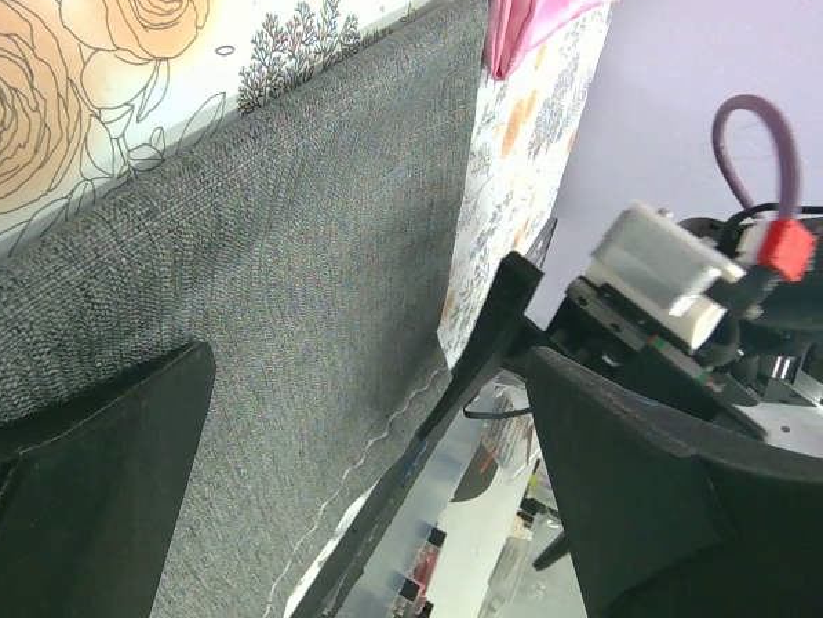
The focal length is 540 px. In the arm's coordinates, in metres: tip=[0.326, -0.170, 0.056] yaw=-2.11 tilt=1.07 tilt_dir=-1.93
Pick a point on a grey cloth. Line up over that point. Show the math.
Grey cloth: at (288, 244)
Spot straight below the gripper: (254, 309)
Offset right in the image ≈ 0.019 m
Offset up in the image ≈ 0.013 m
Image right, in the arm's axes = (cos(yaw), sin(yaw)) = (cos(-2.11), sin(-2.11)) = (-0.513, -0.858)
Image up, in the arm's axes = (-sin(yaw), cos(yaw)) = (0.858, -0.513)
Move = offset right × image right + offset up × image up = 0.019 × (-0.513, -0.858) + 0.013 × (0.858, -0.513) = (0.001, -0.023) m
New position = tip + move = (0.326, -0.170) + (0.001, -0.023) = (0.327, -0.193) m
Length of the move = √(0.001² + (-0.023)²) = 0.023 m
Lined up before moving (within 0.02 m)? 0.023 ≥ 0.02, so no
